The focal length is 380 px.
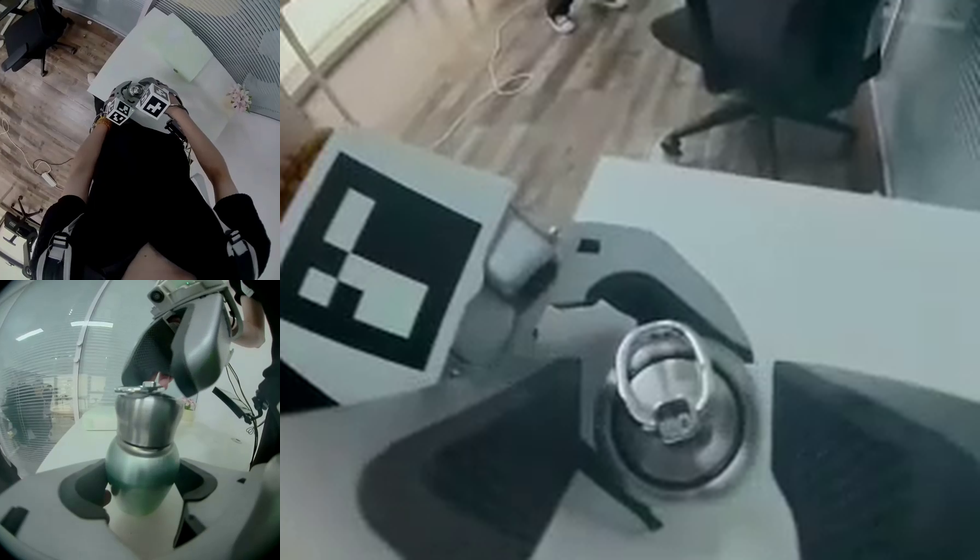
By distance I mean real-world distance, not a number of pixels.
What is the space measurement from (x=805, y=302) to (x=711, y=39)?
0.767 meters

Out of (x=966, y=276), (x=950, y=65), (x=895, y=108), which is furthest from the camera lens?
(x=895, y=108)

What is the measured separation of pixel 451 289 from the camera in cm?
12.3

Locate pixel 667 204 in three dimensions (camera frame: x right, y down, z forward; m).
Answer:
(0.031, -0.062, 0.316)

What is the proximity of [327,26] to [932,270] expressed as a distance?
12.171 feet

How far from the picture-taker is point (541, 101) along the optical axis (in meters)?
1.573

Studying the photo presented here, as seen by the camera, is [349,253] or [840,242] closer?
[349,253]

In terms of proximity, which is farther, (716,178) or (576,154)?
(576,154)

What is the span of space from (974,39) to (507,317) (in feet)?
3.458

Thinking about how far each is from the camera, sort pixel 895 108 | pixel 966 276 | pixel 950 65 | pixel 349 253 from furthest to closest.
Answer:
pixel 895 108 > pixel 950 65 > pixel 966 276 > pixel 349 253

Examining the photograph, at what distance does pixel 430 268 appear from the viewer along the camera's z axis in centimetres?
11.9

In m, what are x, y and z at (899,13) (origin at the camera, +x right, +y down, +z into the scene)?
(0.943, -0.879, 0.920)

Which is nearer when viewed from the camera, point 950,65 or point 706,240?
point 706,240

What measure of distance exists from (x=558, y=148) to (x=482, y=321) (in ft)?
4.657

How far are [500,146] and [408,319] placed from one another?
62.10 inches

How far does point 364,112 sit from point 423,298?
2403 mm

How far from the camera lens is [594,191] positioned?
0.333 meters

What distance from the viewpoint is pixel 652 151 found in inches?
53.22

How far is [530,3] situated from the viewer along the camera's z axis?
1956 millimetres

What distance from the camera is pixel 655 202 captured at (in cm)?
31.9

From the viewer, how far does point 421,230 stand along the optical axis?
11.7 cm

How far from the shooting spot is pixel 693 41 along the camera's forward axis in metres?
0.797

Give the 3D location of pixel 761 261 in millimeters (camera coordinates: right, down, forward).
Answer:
(100, -12, 283)
